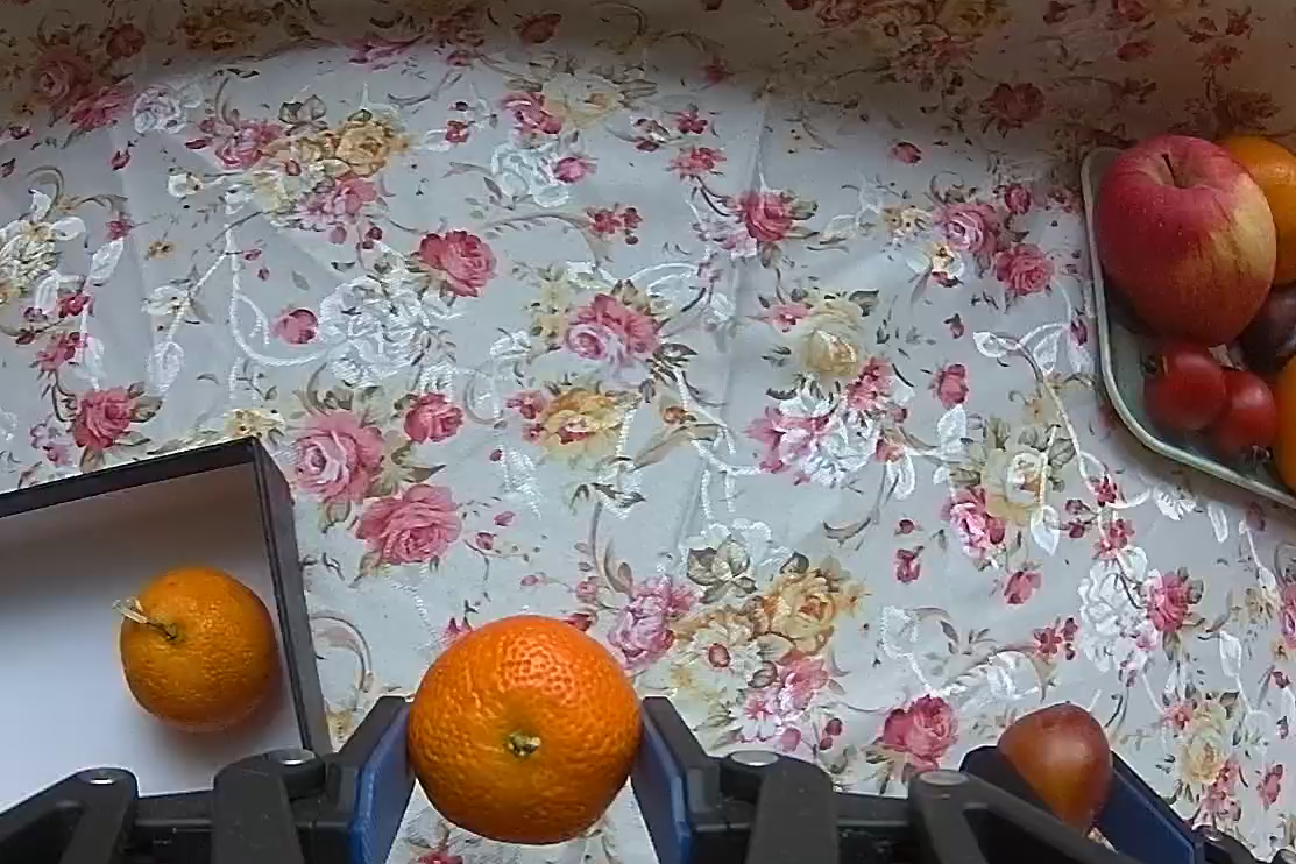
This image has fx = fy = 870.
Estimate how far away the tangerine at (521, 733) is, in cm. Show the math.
Actual size: about 3.8 cm
Endpoints: (487, 836), (559, 620)
Size in the image = sqrt((559 - 487)^2 + (836 - 620)^2) = 228 px
Depth = focal length * actual size / size in the image = 870 * 3.8 / 228 = 14.5 cm
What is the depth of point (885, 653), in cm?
24.4
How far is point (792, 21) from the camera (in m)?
0.284
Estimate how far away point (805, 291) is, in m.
0.278
